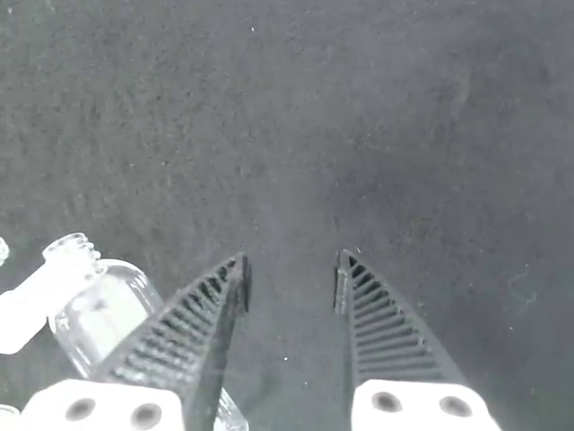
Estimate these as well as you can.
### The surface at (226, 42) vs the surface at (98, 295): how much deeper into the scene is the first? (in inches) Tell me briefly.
About 1.5 inches further away.

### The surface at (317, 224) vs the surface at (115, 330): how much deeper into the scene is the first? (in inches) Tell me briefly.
About 1.2 inches further away.

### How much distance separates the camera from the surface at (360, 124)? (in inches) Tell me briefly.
Estimated at 8.0 inches.

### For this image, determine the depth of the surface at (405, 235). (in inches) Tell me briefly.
Roughly 7.7 inches from the viewpoint.

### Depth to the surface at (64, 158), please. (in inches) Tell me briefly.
Close to 8.0 inches.

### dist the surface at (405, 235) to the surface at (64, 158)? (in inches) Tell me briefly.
Around 6.8 inches.

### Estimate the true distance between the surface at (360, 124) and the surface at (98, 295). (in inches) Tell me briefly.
Around 5.6 inches, point to point.

